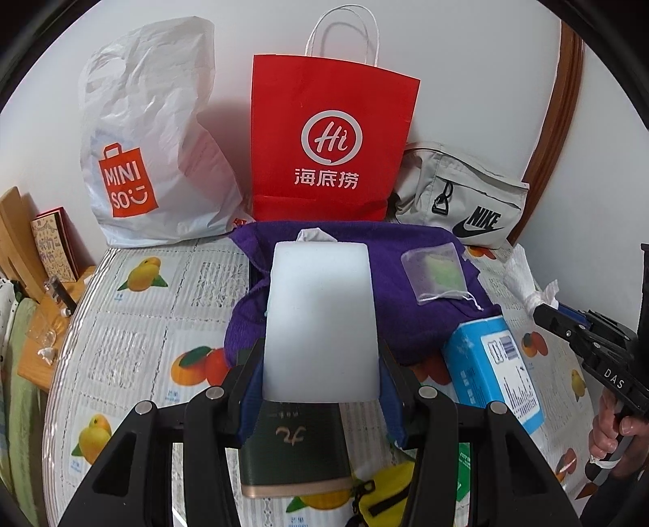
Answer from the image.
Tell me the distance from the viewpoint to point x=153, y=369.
21.4 cm
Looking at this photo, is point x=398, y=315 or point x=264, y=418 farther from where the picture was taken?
point x=398, y=315
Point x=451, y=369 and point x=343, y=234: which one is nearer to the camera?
point x=451, y=369
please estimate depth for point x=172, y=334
24.8 cm
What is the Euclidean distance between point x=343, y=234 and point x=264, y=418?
29.1 cm
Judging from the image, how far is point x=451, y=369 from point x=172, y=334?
33.0 cm
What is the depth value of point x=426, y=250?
36.7 cm
